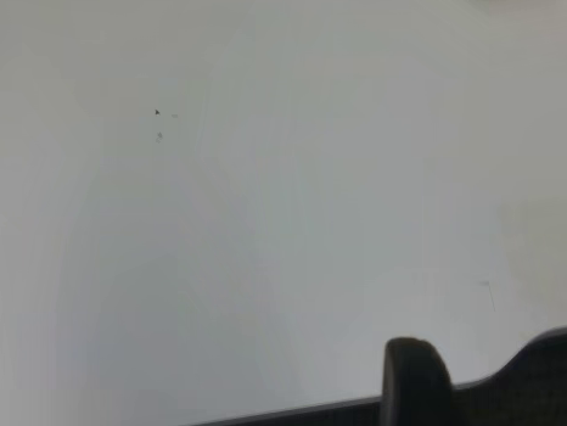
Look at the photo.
closest between the point at [433, 91] and the point at [548, 409]: the point at [433, 91]
the point at [192, 175] or the point at [287, 412] farther away: the point at [192, 175]
the point at [375, 62] z distance from camera: 58 centimeters
